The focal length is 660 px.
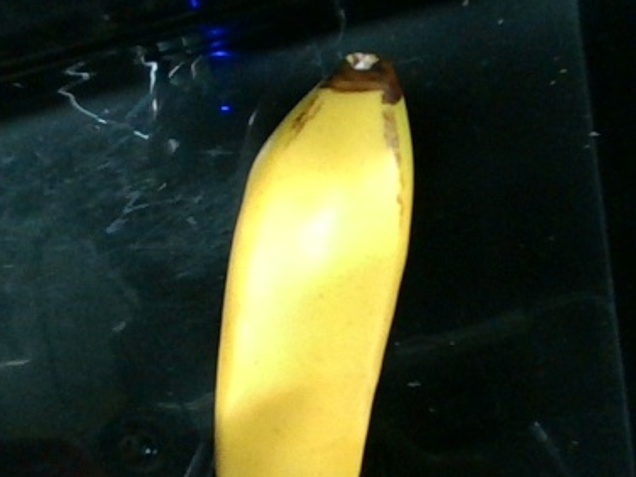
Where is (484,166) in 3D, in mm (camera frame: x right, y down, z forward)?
(47, -20, 183)

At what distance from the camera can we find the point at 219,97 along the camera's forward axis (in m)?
0.168

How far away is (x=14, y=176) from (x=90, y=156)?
2.0cm

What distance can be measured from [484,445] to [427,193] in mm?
89

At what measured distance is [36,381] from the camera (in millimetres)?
187

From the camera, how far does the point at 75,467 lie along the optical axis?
0.648 ft

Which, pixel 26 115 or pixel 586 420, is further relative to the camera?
pixel 586 420

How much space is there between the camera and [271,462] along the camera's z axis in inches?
5.27

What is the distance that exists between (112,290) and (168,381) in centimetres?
3.2

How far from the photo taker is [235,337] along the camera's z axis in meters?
0.129

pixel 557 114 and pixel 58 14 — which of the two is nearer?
pixel 58 14

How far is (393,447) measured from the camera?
20.9cm

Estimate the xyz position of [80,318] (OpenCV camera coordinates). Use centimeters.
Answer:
(-6.6, 2.2, 18.3)

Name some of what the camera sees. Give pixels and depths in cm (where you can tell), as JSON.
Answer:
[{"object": "banana", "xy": [312, 291], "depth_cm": 12.5}, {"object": "box wall", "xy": [208, 4]}]

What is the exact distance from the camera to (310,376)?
130 millimetres

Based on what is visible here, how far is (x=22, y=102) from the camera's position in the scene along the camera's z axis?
162 mm

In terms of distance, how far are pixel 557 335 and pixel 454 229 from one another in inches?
2.02

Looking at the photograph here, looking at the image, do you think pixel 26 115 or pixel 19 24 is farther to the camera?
pixel 26 115
